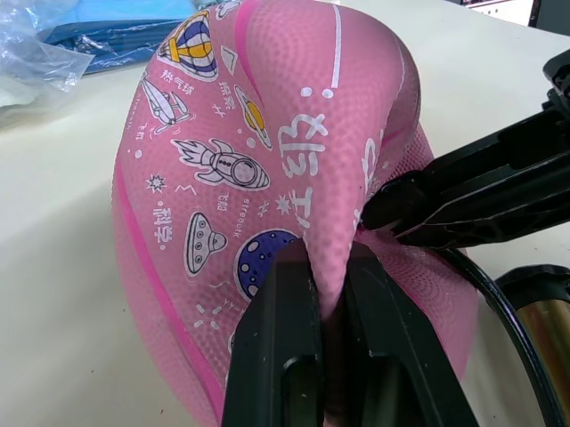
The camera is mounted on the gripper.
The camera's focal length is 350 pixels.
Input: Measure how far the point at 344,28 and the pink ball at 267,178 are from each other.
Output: 5.6 centimeters.
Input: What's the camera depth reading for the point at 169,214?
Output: 12.2 centimeters.
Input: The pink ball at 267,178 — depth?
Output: 12.6 centimeters.
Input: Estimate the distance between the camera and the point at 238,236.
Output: 12.1 centimeters.
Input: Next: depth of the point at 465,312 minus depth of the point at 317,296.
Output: 6.8 centimeters.
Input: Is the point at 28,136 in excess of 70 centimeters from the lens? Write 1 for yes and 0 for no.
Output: 0
